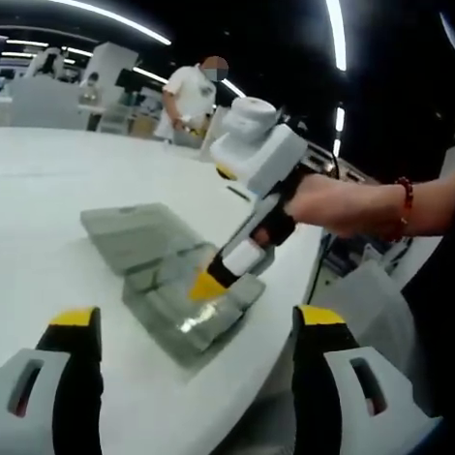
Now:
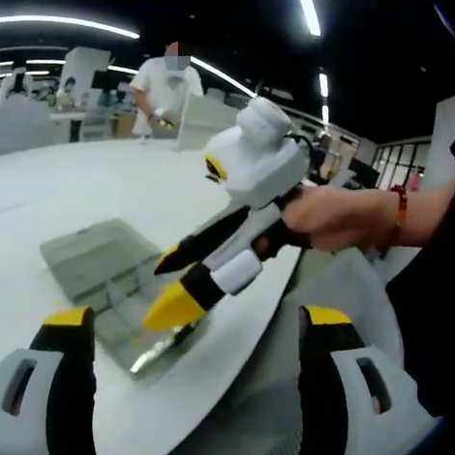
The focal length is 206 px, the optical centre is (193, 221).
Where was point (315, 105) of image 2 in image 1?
[327, 138]
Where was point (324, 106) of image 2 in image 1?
[337, 140]
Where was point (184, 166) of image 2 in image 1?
[206, 174]
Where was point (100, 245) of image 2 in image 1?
[143, 226]
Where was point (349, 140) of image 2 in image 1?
[356, 178]
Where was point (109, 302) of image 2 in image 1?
[155, 283]
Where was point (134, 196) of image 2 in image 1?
[165, 190]
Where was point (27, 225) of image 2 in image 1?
[56, 194]
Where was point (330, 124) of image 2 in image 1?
[339, 158]
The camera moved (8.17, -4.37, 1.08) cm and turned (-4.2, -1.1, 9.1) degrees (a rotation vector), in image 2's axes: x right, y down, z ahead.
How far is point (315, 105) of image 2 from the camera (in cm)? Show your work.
Match in image 1: (327, 138)
Lens distortion: too large to triangulate
Depth: about 379.1 cm
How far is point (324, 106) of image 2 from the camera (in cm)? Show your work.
Match in image 1: (337, 140)
Lens distortion: too large to triangulate
Depth: about 376.5 cm
